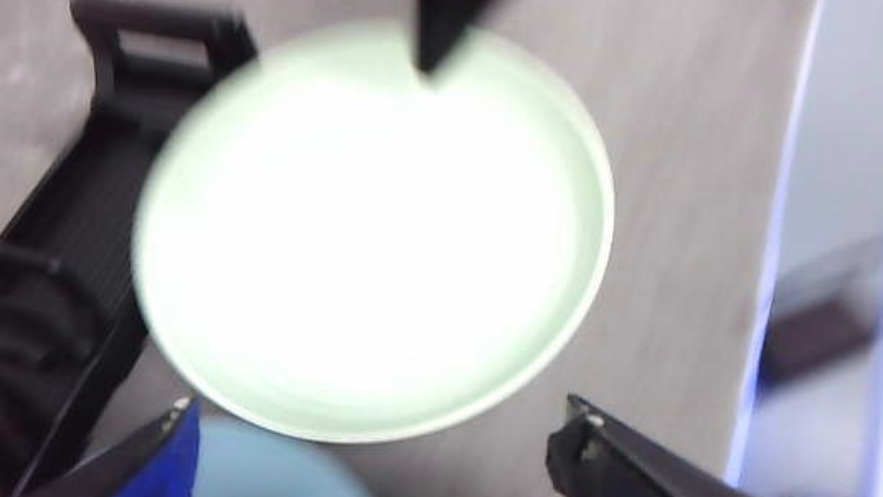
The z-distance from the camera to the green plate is 32.4 cm.
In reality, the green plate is 19.0 cm wide.
